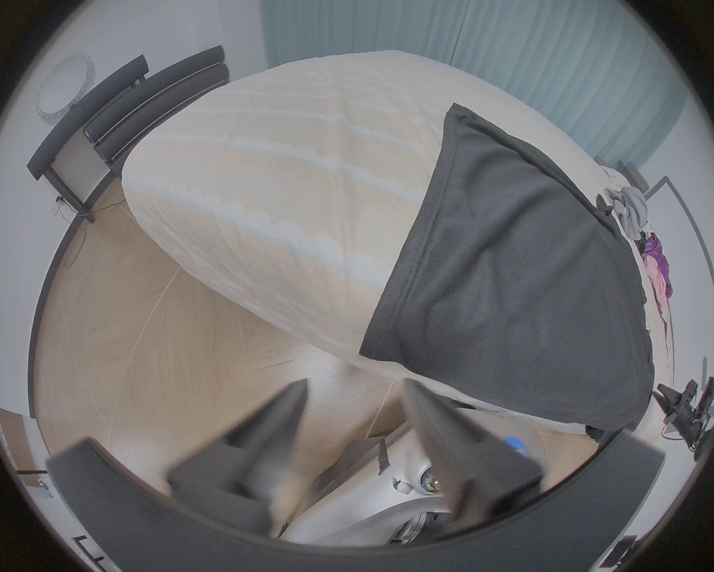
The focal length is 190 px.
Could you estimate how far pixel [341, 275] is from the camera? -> About 0.128 m
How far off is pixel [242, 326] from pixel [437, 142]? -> About 0.596 m
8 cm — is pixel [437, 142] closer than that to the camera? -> No
